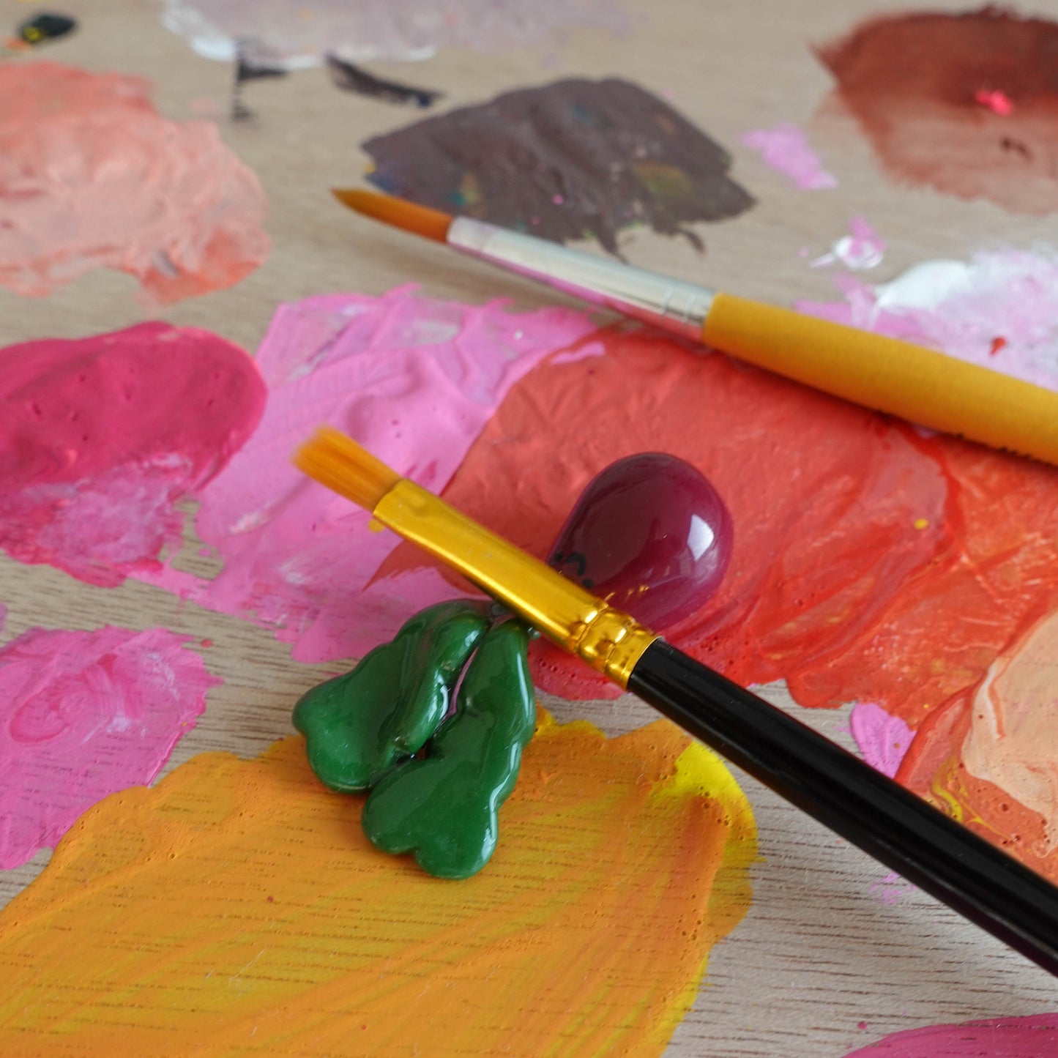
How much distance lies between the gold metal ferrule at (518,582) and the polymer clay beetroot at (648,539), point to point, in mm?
14
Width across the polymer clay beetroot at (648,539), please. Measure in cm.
1.7
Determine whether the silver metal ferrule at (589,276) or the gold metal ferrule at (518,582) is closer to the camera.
gold metal ferrule
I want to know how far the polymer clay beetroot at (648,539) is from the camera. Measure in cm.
13.8
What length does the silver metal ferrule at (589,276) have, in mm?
32
